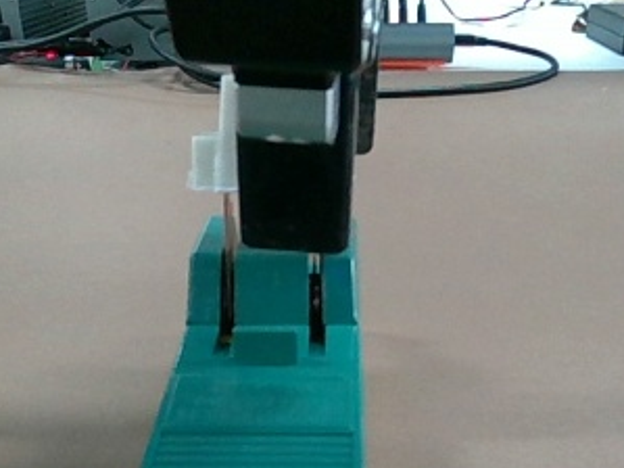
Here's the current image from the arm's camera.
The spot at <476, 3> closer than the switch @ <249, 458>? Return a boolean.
False
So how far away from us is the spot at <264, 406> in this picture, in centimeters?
16.7 cm.
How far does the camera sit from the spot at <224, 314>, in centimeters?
About 19.6 cm.
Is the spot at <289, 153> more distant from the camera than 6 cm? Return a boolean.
True
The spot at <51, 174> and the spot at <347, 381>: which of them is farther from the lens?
That would be the spot at <51, 174>.
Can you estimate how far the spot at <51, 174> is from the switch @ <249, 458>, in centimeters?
Just about 29.7 cm.
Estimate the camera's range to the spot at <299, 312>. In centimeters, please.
Somewhere near 19.3 cm.
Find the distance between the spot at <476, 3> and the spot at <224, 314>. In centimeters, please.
Just about 84.1 cm.
